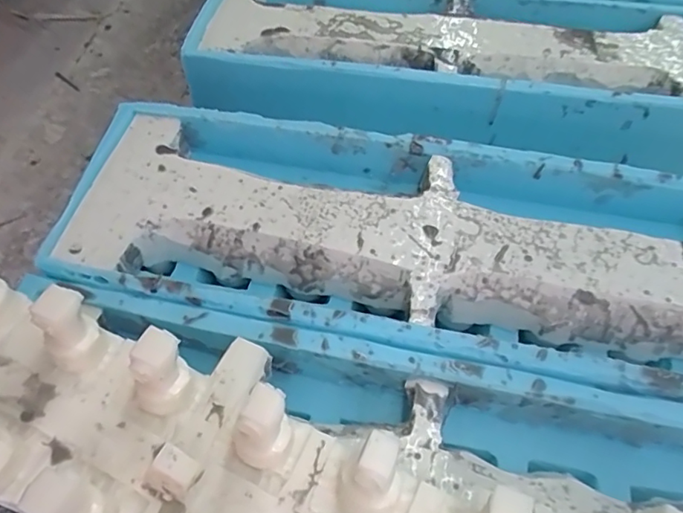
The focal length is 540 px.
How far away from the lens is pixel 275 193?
358 millimetres

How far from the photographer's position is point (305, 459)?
0.242 metres

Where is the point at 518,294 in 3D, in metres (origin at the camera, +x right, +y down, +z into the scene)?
(0.105, 0.022, 0.328)

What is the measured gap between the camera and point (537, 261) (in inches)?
13.12

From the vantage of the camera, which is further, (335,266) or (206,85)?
(206,85)

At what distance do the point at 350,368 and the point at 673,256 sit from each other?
0.684 feet

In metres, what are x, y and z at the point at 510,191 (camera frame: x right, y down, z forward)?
(0.122, -0.047, 0.397)

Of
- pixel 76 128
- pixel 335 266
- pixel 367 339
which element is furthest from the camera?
pixel 76 128

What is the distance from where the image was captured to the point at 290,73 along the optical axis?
18.26 inches

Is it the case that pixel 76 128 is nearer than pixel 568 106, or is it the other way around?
pixel 568 106

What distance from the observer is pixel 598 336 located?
0.326 meters

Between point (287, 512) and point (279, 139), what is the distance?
0.262 metres

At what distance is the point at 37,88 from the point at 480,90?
205.9 centimetres

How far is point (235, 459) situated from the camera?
0.241 m

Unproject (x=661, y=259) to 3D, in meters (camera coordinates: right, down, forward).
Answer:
(0.192, 0.002, 0.335)

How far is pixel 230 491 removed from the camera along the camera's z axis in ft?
0.753

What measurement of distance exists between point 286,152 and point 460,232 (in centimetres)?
14.8

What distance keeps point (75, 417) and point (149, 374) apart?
54 millimetres

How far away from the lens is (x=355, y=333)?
299mm

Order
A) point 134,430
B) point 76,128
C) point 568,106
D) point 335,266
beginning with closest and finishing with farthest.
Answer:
point 134,430
point 335,266
point 568,106
point 76,128

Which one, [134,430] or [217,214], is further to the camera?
[217,214]

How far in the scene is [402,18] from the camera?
512mm

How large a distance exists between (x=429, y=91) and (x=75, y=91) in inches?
75.83
